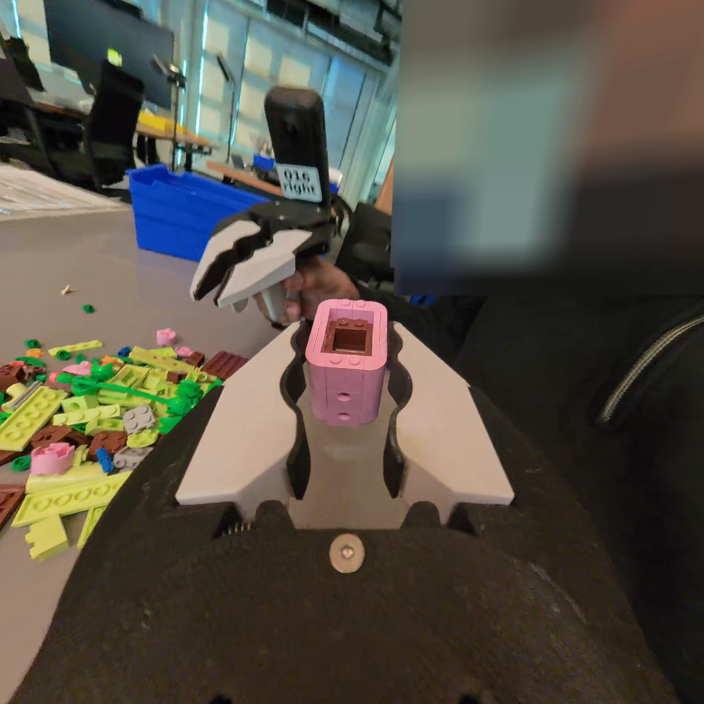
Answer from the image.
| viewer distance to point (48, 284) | 11.9 inches |
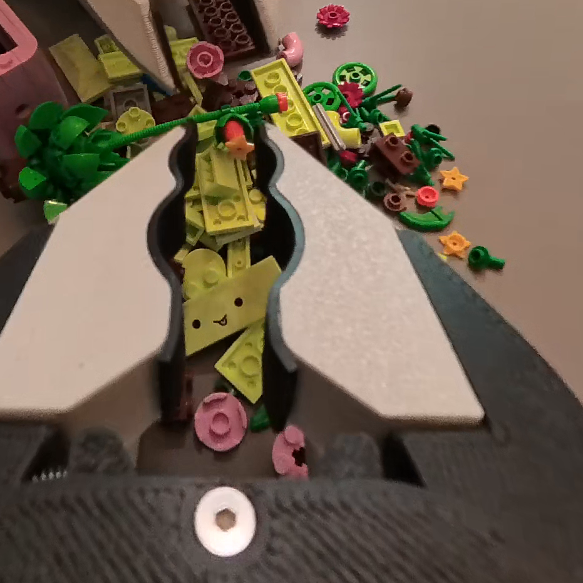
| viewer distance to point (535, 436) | 2.8 inches |
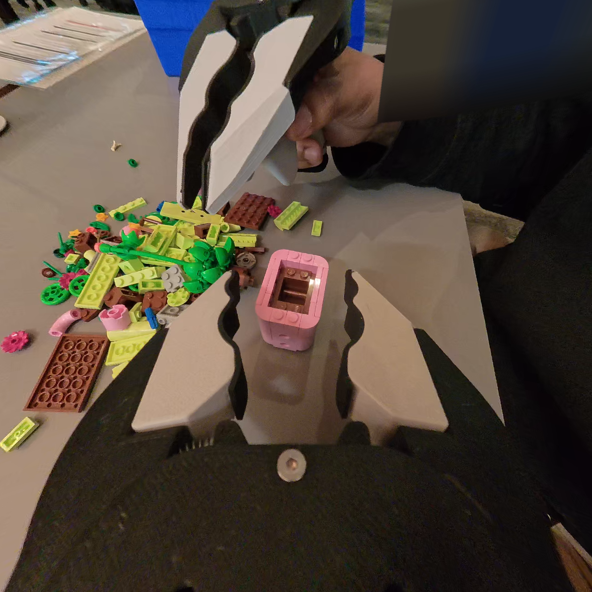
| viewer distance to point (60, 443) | 5.6 inches |
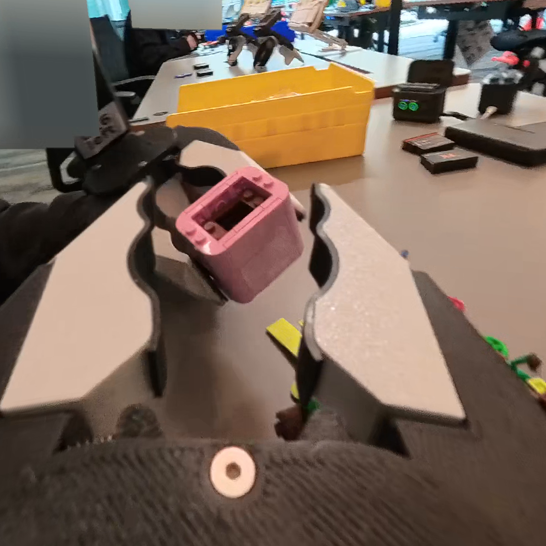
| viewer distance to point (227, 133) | 18.7 inches |
